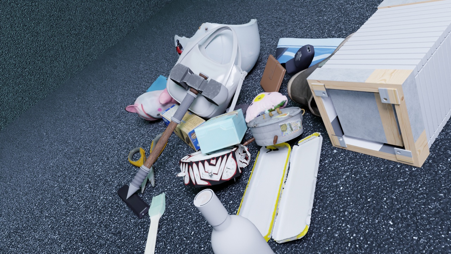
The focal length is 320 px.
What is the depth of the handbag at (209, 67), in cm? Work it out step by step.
Opposite edges: (228, 26), (180, 105)
Real size across the view ≈ 22.8 cm
Size in the image = √((228 - 180)² + (105 - 26)²) = 92 px
Distance = focal length × real size / size in the image = 320 × 22.8 / 92 = 79.3 cm
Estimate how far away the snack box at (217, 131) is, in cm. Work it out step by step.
Opposite edges: (197, 139), (246, 123)
Real size across the view ≈ 10.5 cm
Size in the image = √((246 - 197)² + (139 - 123)²) = 52 px
Distance = focal length × real size / size in the image = 320 × 10.5 / 52 = 64.6 cm
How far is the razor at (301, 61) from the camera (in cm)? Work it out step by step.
Opposite edges: (287, 73), (313, 47)
Real size across the view ≈ 7.9 cm
Size in the image = √((313 - 287)² + (73 - 47)²) = 37 px
Distance = focal length × real size / size in the image = 320 × 7.9 / 37 = 68.3 cm
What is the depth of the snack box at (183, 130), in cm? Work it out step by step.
Opposite edges: (160, 114), (199, 146)
Real size across the view ≈ 13.0 cm
Size in the image = √((199 - 160)² + (146 - 114)²) = 50 px
Distance = focal length × real size / size in the image = 320 × 13.0 / 50 = 83.2 cm
